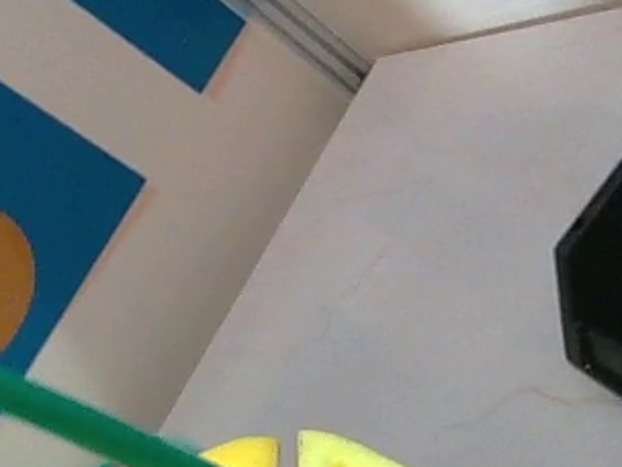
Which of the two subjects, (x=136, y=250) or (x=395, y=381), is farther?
(x=136, y=250)

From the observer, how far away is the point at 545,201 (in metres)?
0.541

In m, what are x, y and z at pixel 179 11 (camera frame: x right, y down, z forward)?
(-0.140, -0.236, 0.839)

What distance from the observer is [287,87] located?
0.903 m

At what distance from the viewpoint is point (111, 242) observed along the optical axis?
0.824 m

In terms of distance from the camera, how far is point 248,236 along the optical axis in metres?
0.895

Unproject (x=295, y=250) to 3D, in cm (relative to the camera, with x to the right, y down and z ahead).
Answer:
(-1.5, 1.6, 78.1)

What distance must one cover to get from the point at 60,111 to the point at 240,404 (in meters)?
0.341

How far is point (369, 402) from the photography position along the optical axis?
56.9 centimetres

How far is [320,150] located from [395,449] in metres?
0.472

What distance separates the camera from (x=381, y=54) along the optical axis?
2.891 feet

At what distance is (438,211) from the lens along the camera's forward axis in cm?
63.1

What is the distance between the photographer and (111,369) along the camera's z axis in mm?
834

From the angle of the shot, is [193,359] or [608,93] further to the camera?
[193,359]

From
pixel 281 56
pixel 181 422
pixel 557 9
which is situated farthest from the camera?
pixel 281 56

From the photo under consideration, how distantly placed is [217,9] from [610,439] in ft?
2.030

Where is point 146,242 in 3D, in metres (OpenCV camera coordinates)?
(-0.174, 0.009, 0.842)

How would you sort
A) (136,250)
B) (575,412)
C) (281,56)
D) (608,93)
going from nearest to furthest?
(575,412)
(608,93)
(136,250)
(281,56)

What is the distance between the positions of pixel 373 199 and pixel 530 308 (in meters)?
0.248

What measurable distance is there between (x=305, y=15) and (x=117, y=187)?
0.280 m

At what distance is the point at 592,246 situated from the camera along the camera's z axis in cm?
38.8

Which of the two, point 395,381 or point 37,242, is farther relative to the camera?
point 37,242

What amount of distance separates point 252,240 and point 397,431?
15.95 inches
